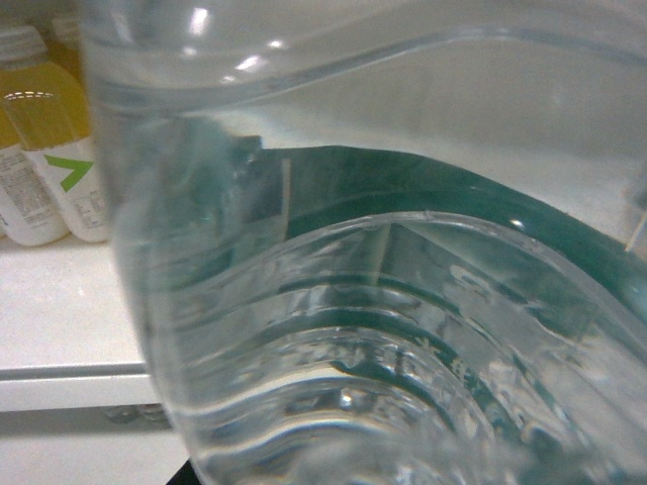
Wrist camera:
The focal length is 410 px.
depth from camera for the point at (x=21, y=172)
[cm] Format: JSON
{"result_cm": 34.9}

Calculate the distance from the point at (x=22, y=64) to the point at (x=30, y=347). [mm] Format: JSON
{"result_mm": 209}

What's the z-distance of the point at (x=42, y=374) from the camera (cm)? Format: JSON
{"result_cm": 29.3}

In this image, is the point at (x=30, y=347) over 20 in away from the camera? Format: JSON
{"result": false}

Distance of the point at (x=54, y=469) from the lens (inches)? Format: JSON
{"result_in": 20.7}

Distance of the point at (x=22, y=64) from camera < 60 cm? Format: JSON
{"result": true}

